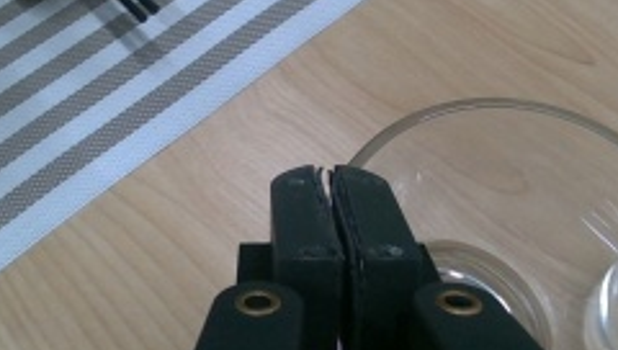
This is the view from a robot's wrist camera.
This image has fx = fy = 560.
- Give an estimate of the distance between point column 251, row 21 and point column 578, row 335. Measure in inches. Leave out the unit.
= 6.8
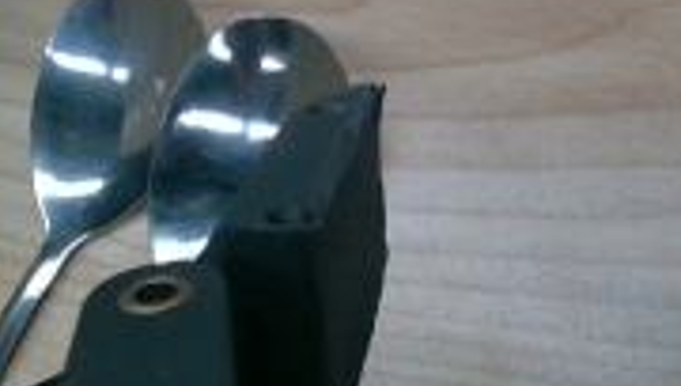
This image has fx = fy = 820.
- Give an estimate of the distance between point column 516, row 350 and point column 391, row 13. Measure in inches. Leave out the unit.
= 3.0
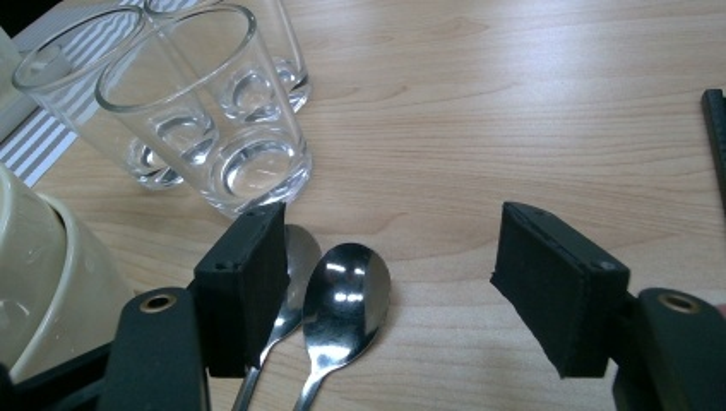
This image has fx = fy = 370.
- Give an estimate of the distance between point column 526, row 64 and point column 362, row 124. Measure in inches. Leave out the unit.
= 4.1
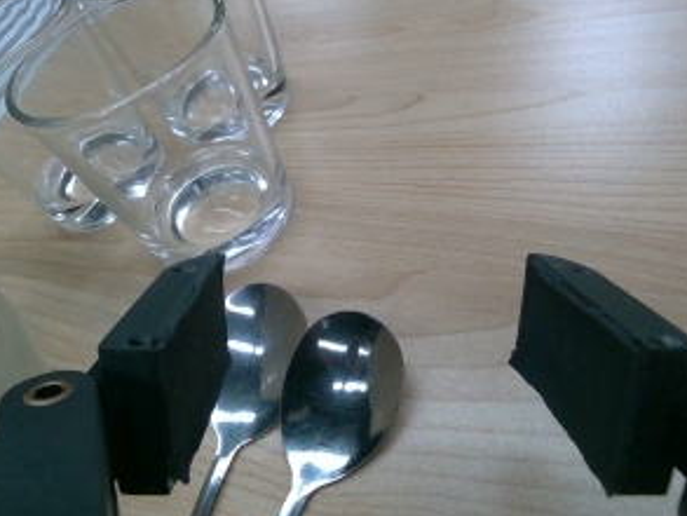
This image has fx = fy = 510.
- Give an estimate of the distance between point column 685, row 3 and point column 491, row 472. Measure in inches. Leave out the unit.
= 8.9
